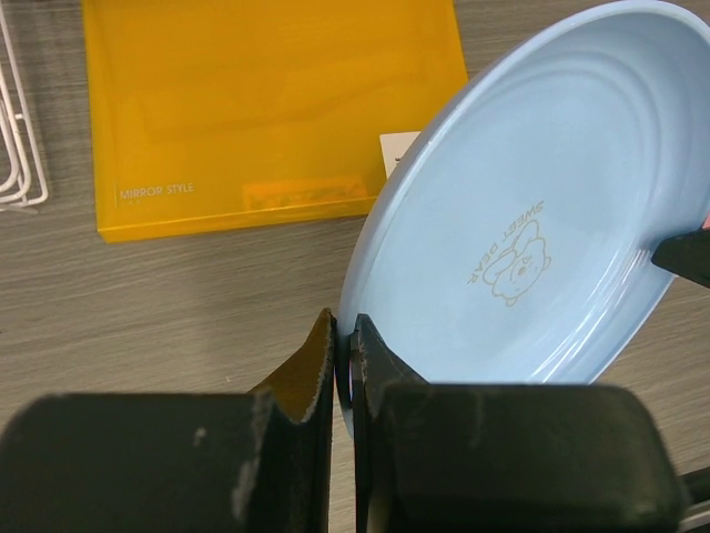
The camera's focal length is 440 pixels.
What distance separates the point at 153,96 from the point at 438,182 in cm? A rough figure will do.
29 centimetres
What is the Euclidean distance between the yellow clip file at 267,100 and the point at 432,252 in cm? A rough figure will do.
25 centimetres
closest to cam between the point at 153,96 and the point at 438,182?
the point at 438,182
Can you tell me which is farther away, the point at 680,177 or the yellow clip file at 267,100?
the yellow clip file at 267,100
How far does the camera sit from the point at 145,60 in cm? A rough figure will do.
34 centimetres
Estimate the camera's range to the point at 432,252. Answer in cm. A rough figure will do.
16 centimetres
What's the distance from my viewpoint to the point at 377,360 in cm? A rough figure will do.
10 centimetres
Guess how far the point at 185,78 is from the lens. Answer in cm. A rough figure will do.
34 centimetres
